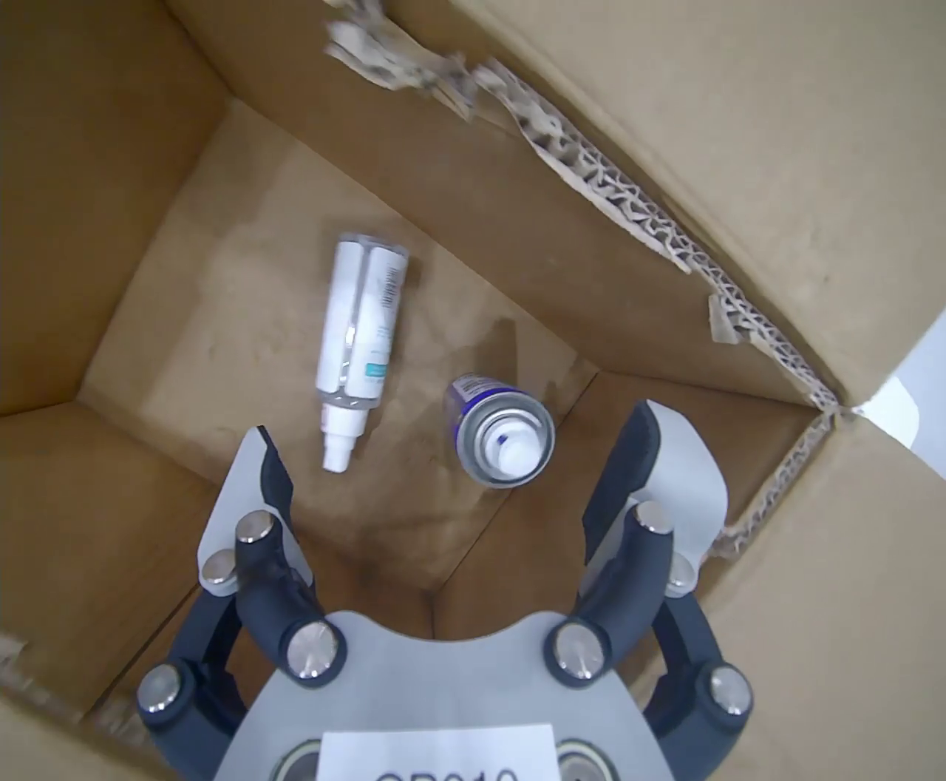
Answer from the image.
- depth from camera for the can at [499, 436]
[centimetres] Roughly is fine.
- It's 16 cm away.
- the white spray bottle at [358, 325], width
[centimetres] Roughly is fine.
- 4 cm, roughly.
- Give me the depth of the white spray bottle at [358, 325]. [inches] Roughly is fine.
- That's 8 in.
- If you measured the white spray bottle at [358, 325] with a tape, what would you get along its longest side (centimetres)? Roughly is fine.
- I'd guess 14 cm.
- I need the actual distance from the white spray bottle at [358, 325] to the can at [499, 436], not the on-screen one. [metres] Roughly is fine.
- Straight line: 0.11 m.
